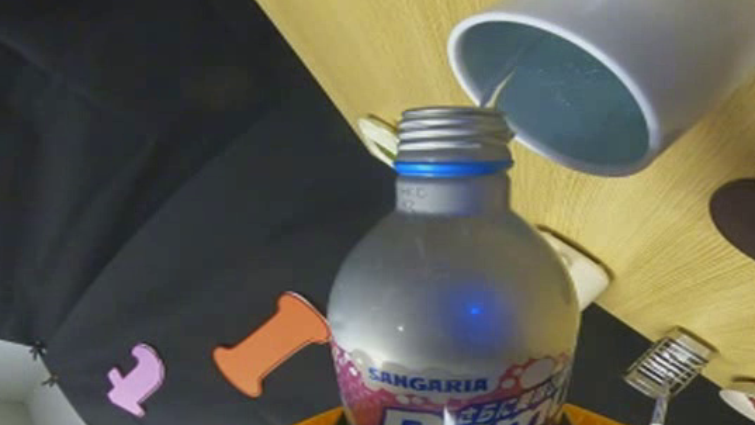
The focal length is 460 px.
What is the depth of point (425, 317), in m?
0.092
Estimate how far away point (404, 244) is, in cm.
9.9
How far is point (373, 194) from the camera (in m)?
0.685
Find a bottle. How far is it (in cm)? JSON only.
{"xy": [456, 296], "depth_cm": 9.2}
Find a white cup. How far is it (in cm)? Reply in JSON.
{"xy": [630, 40], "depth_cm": 8.0}
